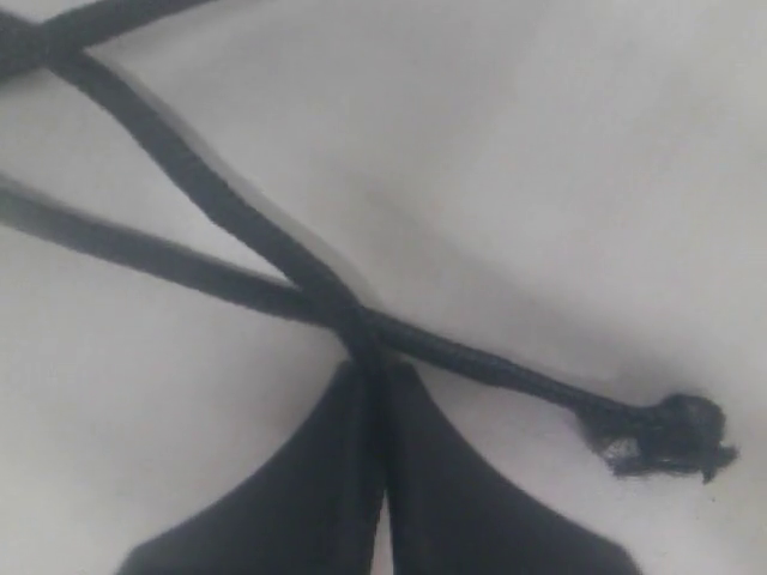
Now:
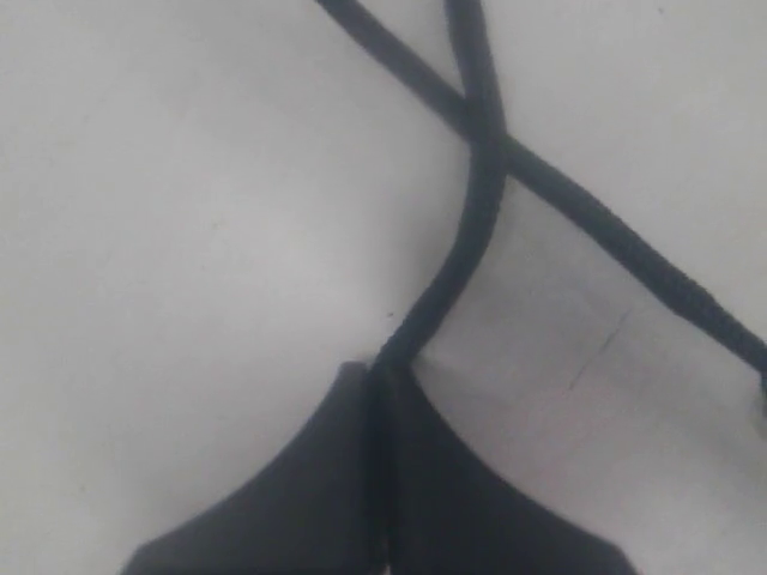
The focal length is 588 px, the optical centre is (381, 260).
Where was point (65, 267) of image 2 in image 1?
out of view
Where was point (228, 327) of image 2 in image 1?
out of view
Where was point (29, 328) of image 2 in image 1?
out of view
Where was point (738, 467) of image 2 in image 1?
out of view
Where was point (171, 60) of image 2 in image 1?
out of view
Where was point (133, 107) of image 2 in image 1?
out of view
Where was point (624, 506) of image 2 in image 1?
out of view
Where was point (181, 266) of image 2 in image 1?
out of view
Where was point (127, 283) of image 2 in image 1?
out of view
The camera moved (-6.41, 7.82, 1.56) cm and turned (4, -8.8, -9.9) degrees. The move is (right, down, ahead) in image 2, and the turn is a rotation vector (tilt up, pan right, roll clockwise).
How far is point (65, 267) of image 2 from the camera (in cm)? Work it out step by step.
In image 1: out of view, so can't triangulate
Depth ≈ 12.7 cm
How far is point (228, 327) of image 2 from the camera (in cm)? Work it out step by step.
In image 1: out of view, so can't triangulate
Depth ≈ 12.2 cm
